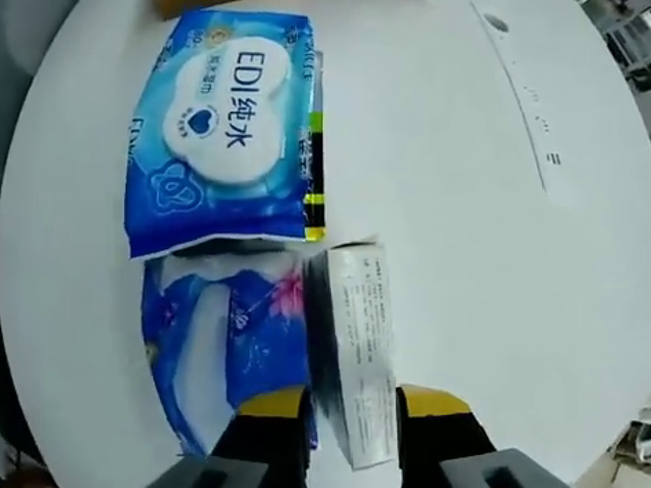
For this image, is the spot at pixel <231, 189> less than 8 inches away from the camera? yes
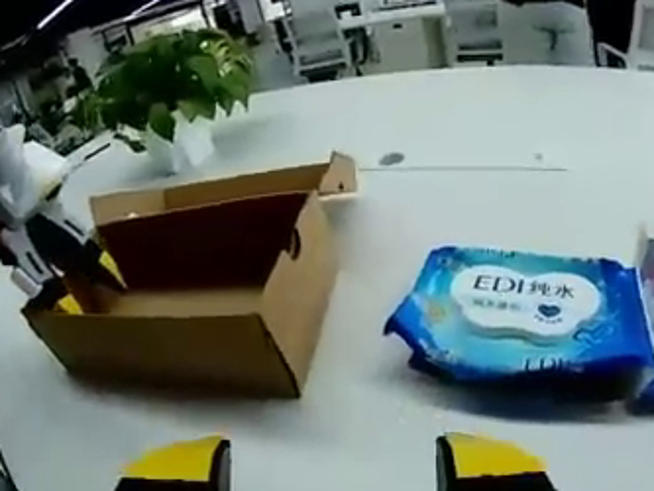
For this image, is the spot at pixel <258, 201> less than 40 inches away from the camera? yes
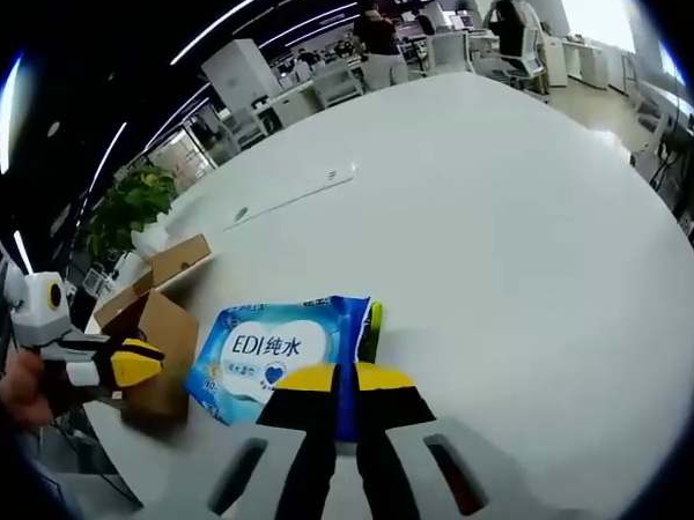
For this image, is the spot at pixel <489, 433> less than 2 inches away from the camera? no
